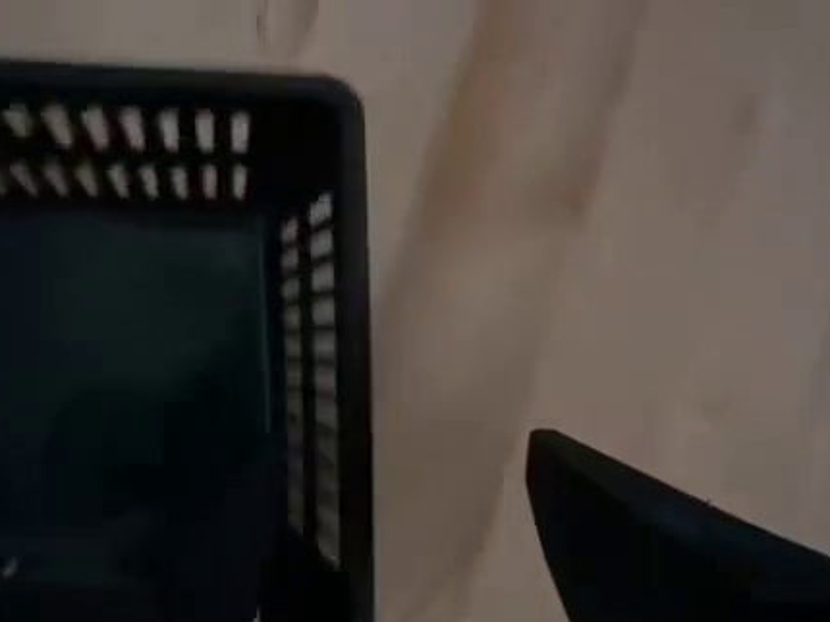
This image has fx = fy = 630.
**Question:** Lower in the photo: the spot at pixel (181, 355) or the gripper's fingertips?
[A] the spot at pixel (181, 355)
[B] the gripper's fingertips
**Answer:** [B] the gripper's fingertips

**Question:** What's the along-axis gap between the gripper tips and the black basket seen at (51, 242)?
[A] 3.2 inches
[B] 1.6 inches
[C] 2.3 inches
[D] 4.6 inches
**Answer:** [C] 2.3 inches

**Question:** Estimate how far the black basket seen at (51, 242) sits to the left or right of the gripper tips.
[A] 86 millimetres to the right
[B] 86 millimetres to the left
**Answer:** [B] 86 millimetres to the left

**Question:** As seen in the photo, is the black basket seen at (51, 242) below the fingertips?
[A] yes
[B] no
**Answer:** [B] no

